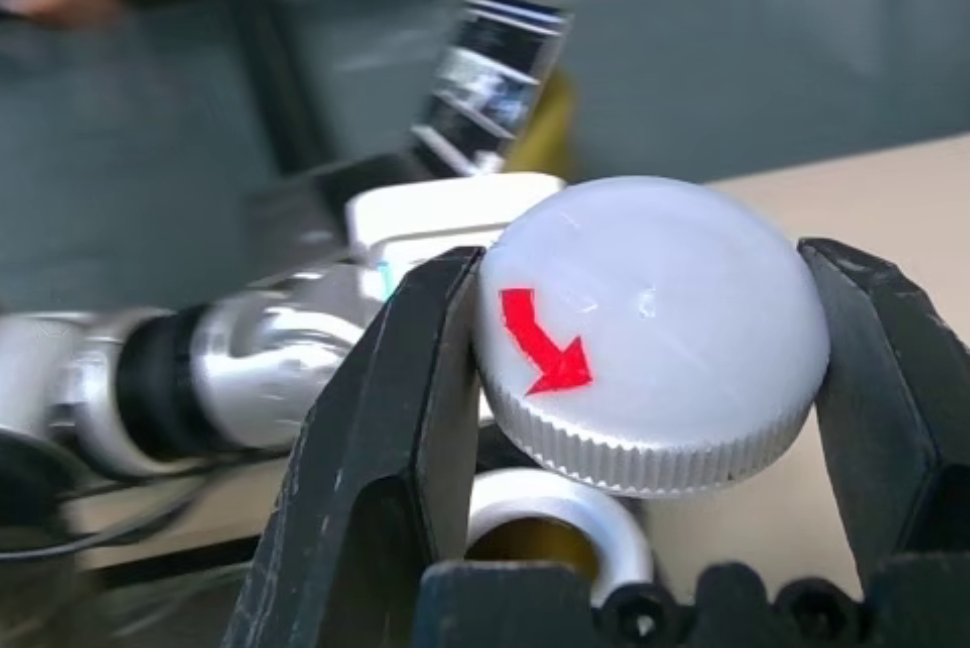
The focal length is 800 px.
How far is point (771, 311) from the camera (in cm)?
10.7
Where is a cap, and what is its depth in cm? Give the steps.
Pixel: (652, 330)
Endpoints: (476, 337), (827, 337)
Size in the image = 827 − 476 = 351 px
Physical size ≈ 4.8 cm
Distance = focal length × physical size / size in the image = 800 × 4.8 / 351 = 10.9 cm
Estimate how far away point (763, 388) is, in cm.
10.0
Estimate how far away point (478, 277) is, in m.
0.112
